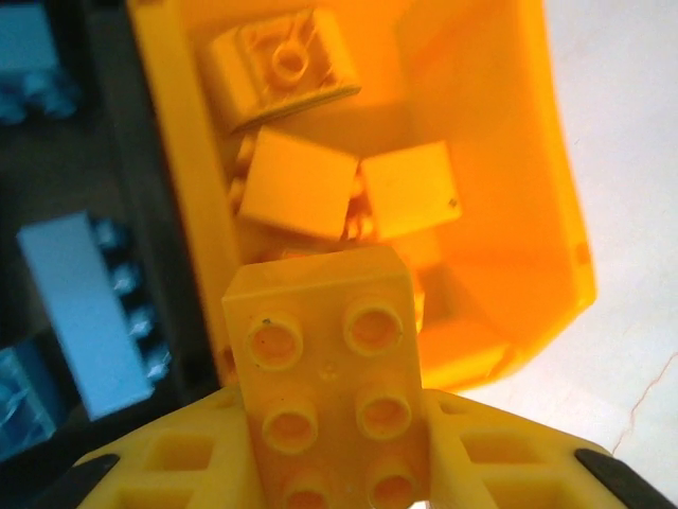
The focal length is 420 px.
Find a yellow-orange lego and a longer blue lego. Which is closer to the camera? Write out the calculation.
Yellow-orange lego: at (323, 333), depth ≈ 7.3 cm
Longer blue lego: at (92, 326), depth ≈ 13.2 cm
Depths: 7.3 < 13.2
Closer to the camera: yellow-orange lego
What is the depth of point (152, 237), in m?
0.097
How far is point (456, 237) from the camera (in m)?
0.189
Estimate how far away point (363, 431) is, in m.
0.074
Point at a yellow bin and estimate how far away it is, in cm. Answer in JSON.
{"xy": [456, 71], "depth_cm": 16.3}
